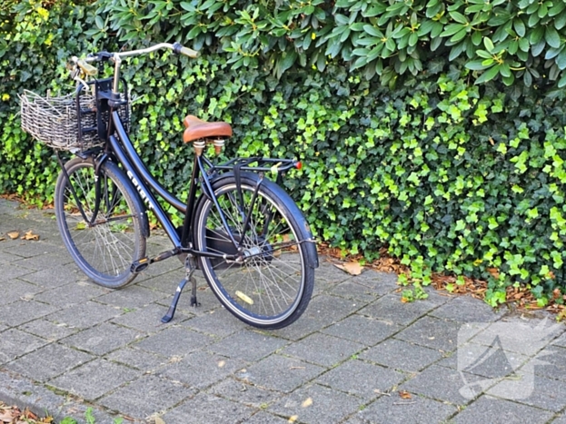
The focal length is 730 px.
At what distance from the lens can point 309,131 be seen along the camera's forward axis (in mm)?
4547

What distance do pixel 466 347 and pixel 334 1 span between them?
209 centimetres

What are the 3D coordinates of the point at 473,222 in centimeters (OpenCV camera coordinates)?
(108, 6, 415)

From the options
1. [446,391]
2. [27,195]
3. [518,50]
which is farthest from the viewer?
[27,195]

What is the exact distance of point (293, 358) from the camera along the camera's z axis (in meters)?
3.42

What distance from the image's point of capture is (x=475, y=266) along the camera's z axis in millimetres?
4252

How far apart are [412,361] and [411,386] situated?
241mm

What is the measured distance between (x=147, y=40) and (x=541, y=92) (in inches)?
105

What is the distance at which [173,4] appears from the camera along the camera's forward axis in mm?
4698

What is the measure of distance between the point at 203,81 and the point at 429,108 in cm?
165

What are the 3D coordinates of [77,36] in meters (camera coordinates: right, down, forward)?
(-1.58, -1.35, 5.63)

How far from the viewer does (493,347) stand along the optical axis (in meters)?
3.51

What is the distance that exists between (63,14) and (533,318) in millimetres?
4095

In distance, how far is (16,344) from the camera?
3.62m

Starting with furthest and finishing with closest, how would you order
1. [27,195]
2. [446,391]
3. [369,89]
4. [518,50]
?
1. [27,195]
2. [369,89]
3. [518,50]
4. [446,391]

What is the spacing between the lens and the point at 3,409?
314 centimetres

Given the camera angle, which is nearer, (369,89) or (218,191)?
(218,191)

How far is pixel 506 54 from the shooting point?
372cm

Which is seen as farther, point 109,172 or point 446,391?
point 109,172

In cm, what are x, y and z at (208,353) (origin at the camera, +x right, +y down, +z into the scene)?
(-35, 67, 348)

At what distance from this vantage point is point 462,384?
315 centimetres

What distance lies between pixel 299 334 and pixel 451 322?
2.63ft

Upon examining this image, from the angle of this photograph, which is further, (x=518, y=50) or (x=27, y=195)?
(x=27, y=195)
